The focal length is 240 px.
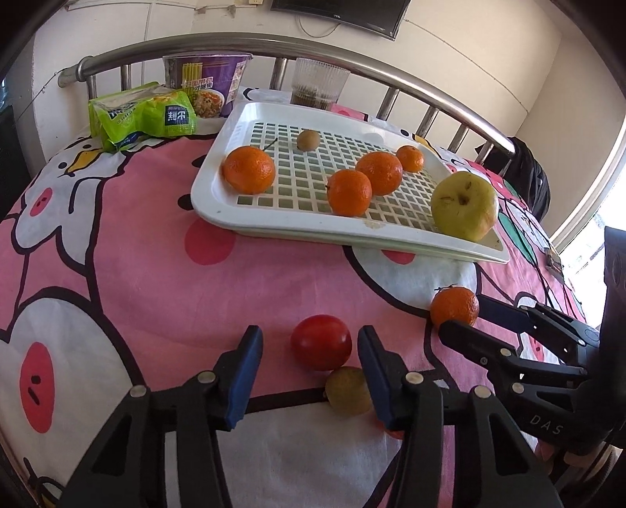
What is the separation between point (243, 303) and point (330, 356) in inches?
2.36

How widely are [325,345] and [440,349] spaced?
10.1 centimetres

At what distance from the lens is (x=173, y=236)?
0.148 m

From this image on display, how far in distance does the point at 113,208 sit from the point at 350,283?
0.199 m

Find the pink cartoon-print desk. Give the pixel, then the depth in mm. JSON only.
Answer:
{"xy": [117, 249], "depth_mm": 127}

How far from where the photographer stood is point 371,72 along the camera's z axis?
16.24 inches

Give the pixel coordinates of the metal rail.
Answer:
[352,62]

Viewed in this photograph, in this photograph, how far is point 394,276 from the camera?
181 millimetres

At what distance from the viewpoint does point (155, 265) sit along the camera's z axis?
0.131 metres

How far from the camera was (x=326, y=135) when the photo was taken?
290mm

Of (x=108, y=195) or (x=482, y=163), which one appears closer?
(x=108, y=195)

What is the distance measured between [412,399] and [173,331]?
0.390ft

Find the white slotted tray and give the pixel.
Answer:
(220, 195)

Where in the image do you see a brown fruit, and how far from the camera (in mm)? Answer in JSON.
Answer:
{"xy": [346, 391], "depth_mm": 102}

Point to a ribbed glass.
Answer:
[319, 88]

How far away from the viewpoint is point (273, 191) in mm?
187

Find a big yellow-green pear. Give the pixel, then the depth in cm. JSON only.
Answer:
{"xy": [464, 206], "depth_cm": 17.5}

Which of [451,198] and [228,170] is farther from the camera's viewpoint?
[451,198]

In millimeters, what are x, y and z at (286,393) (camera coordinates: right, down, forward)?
(-12, 63, 111)

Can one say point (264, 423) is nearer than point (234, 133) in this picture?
Yes

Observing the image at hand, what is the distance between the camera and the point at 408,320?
15.9 cm

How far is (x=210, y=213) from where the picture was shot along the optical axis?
123mm

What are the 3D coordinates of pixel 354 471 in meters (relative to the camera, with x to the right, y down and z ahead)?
(0.024, 0.106, 0.091)
